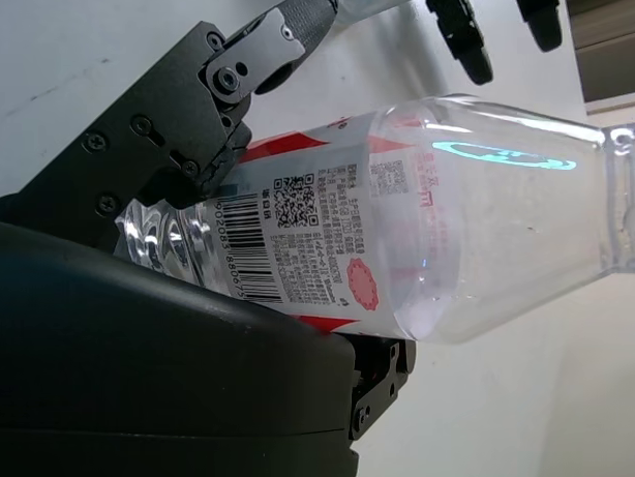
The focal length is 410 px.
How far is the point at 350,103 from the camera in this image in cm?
26.7

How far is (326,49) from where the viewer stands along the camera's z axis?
25.2cm

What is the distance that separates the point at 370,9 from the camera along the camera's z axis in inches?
9.77

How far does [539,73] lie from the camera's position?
23.02 inches

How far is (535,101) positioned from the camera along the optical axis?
57.1 cm

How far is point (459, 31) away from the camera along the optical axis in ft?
1.023

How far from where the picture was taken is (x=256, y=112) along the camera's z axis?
8.39 inches

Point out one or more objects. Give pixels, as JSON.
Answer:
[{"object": "capped bottle", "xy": [400, 225]}]
